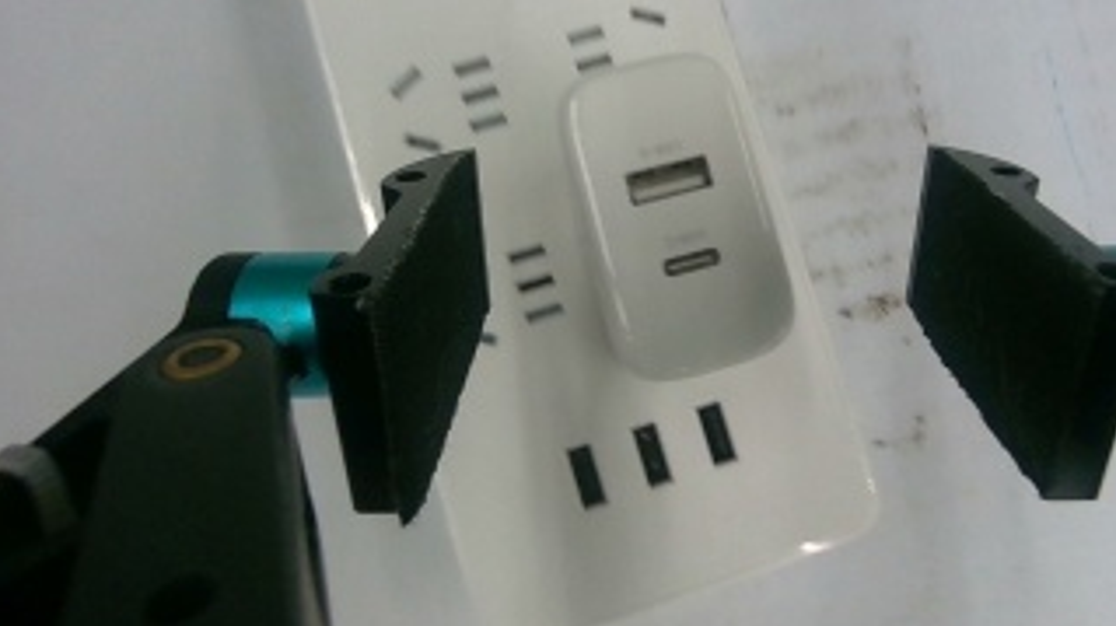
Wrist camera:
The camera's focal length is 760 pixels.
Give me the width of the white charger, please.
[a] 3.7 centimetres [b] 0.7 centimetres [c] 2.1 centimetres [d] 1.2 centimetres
a
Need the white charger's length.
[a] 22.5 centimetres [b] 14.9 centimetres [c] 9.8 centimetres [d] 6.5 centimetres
d
